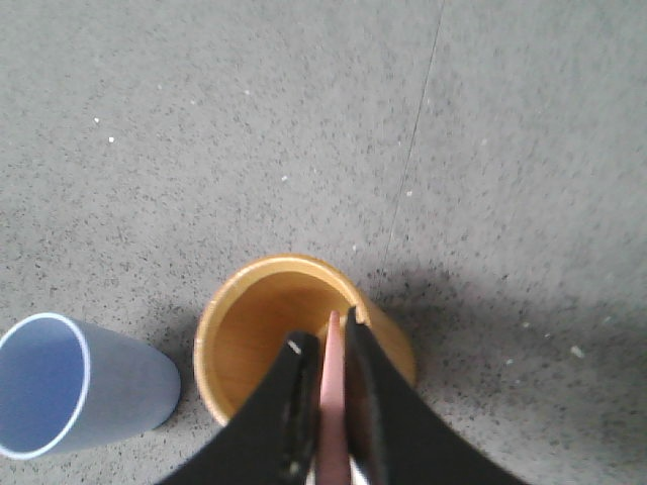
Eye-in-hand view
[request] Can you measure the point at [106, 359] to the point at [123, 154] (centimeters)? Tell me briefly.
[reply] The estimated distance from the point at [123, 154] to the point at [106, 359] is 23.8 cm.
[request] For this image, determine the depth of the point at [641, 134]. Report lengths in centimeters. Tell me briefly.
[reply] Looking through the camera, the point at [641, 134] is about 32.1 cm away.
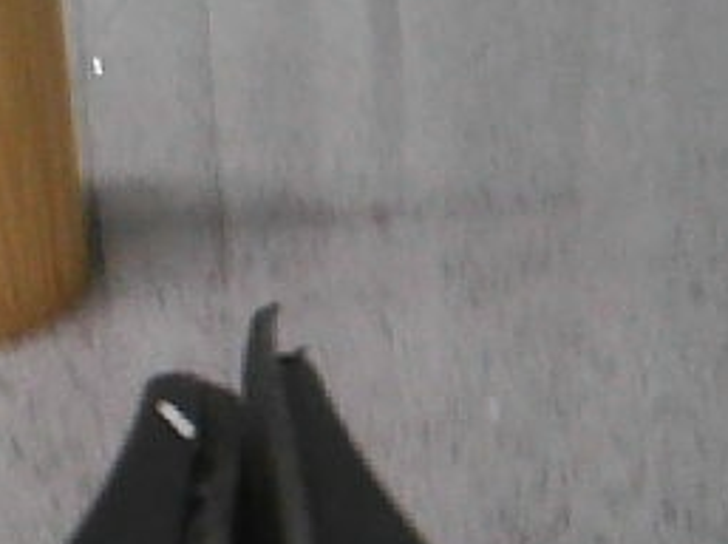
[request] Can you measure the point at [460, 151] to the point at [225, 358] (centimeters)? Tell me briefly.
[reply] The estimated distance from the point at [225, 358] to the point at [460, 151] is 15.2 cm.
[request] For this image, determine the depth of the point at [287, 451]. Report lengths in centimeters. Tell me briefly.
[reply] Looking through the camera, the point at [287, 451] is about 9.8 cm away.
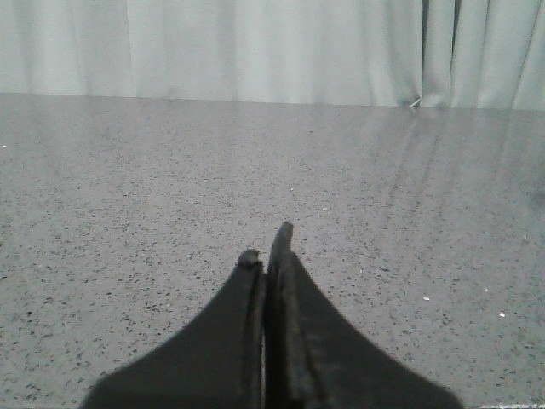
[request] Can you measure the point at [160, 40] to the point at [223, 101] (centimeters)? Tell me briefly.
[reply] The estimated distance from the point at [223, 101] to the point at [160, 40] is 14.6 cm.
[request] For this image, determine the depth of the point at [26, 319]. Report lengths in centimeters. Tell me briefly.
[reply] Looking through the camera, the point at [26, 319] is about 23.6 cm away.
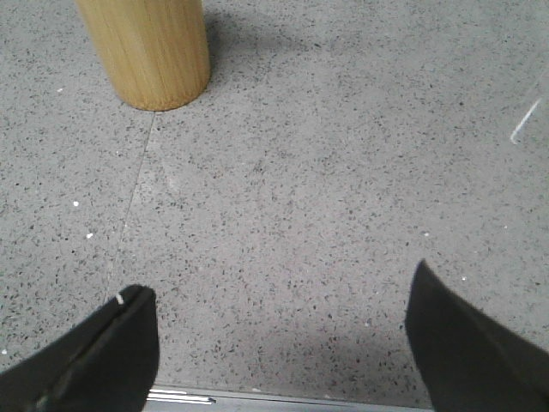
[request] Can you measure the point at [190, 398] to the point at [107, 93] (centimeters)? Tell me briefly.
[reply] The estimated distance from the point at [107, 93] to the point at [190, 398] is 23.6 cm.
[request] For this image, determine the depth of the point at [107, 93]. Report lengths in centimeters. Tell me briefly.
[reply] Looking through the camera, the point at [107, 93] is about 33.8 cm away.
